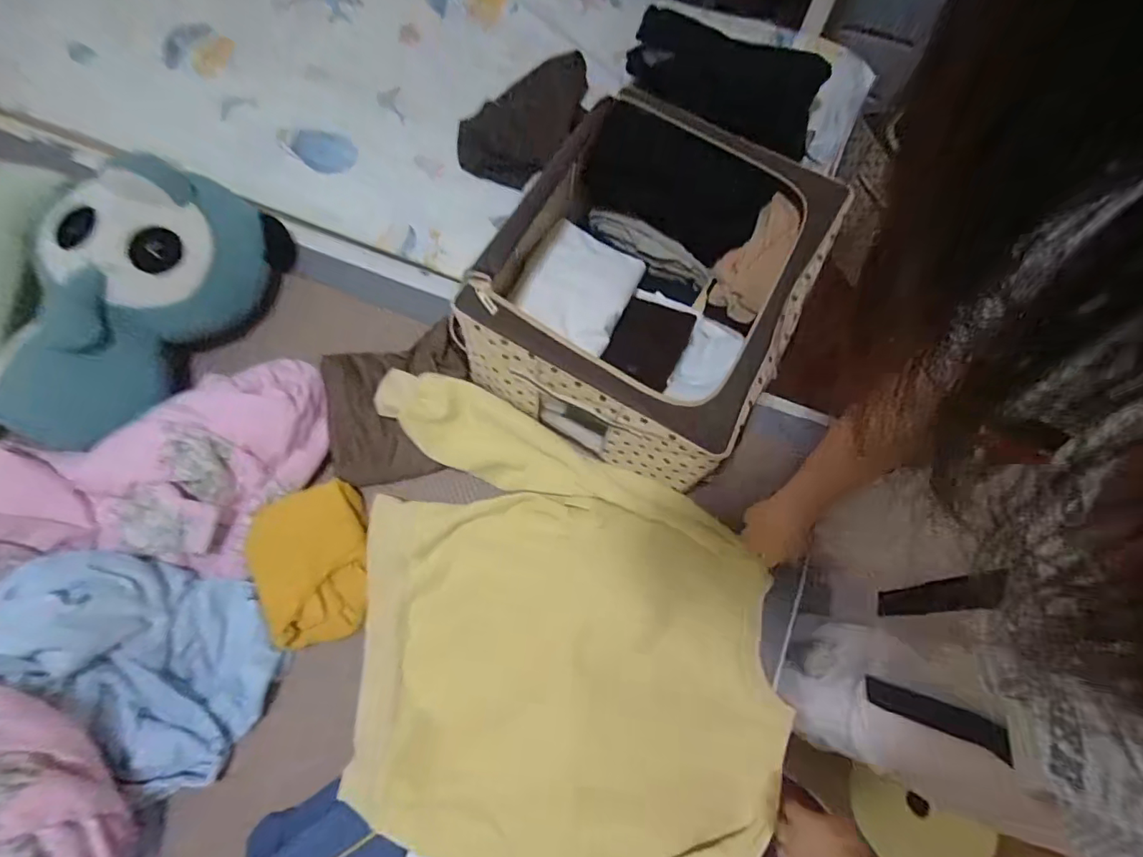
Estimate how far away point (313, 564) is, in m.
0.732
